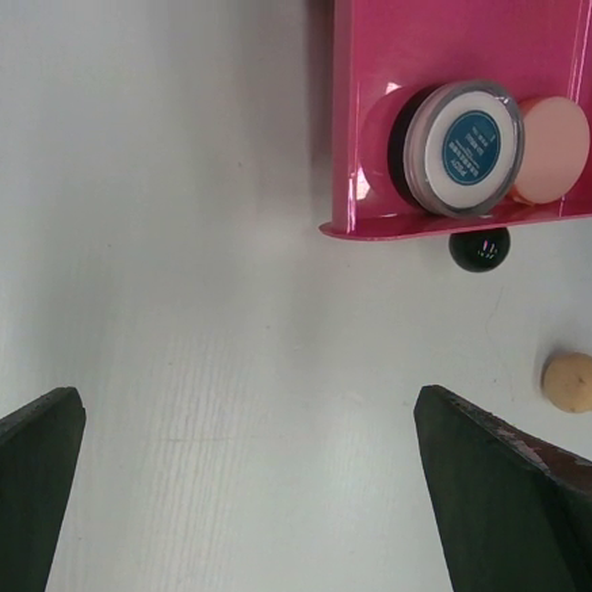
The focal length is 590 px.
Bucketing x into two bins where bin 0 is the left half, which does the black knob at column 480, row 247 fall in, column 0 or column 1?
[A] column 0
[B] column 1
[B]
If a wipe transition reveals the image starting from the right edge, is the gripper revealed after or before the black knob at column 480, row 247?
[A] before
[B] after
[B]
